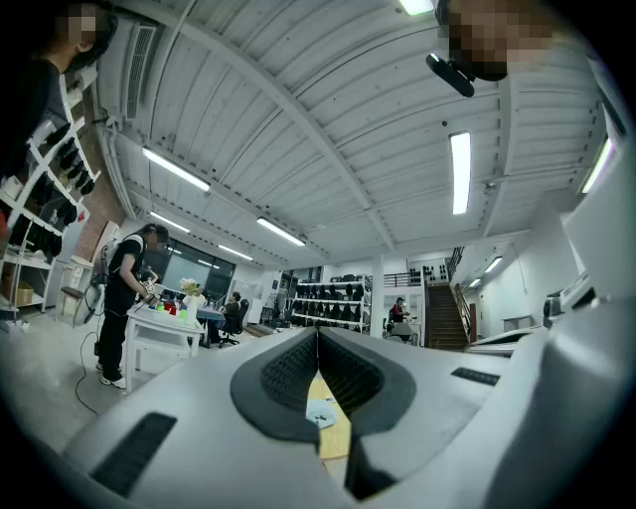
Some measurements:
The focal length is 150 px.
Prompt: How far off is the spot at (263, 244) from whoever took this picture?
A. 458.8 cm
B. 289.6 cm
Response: A.

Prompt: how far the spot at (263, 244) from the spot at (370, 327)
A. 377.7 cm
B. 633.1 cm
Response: A.

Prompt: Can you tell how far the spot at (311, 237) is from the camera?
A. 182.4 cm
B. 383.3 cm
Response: B.

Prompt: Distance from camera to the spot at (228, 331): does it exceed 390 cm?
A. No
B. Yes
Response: A.

